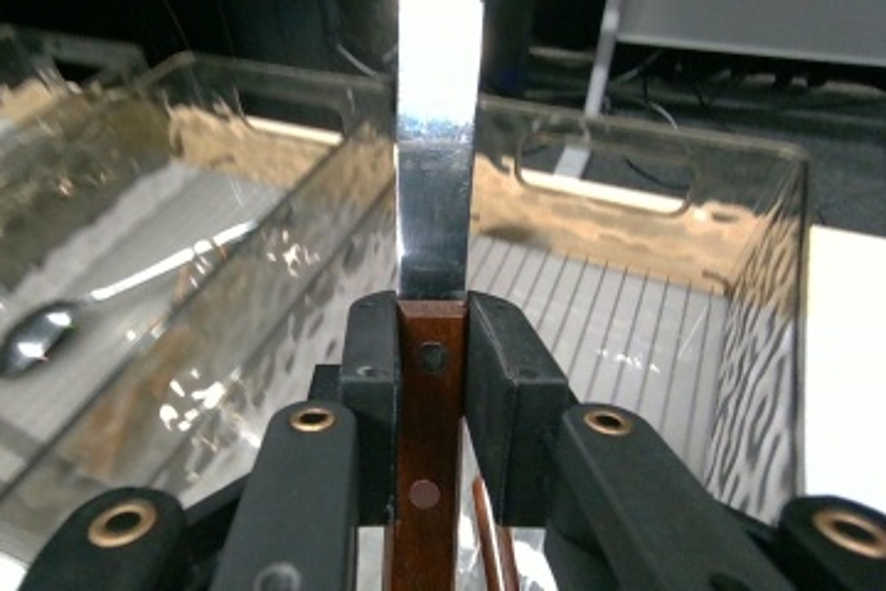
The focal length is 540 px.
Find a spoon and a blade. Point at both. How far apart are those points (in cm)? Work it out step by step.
Spoon: pixel (45, 326), depth ~ 28.2 cm
Blade: pixel (429, 94), depth ~ 8.5 cm
Offset across the image ~ 19.0 cm
Depth offset = 28.2 - 8.5 = 19.7 cm
Distance = sqrt(offset across the image**2 + depth offset**2) = sqrt(19.0**2 + 19.7**2) = 27.4 cm
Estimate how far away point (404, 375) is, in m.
0.088
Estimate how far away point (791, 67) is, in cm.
151.1
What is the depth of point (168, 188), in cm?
37.0
